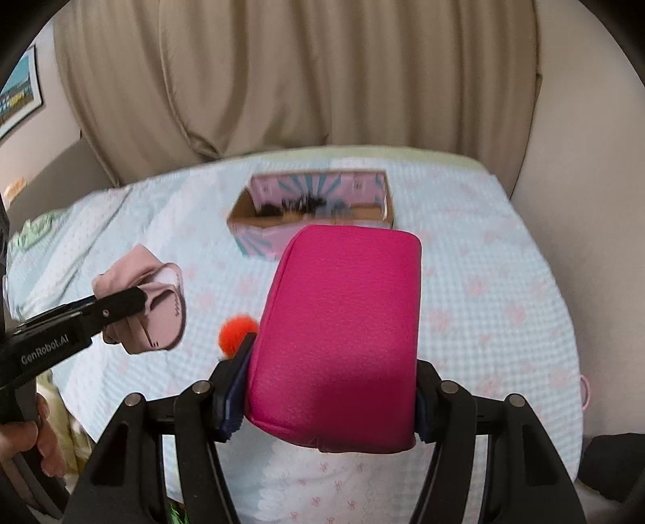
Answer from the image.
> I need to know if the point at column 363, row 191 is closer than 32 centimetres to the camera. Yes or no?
no
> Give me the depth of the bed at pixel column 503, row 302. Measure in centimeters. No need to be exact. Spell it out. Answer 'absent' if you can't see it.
thirty-five centimetres
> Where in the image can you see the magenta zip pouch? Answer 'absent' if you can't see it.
column 343, row 322
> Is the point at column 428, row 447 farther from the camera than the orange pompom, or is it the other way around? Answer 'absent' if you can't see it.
the orange pompom
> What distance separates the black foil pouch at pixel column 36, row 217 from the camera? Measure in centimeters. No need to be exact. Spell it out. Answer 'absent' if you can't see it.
absent
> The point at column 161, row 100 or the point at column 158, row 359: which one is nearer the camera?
the point at column 158, row 359
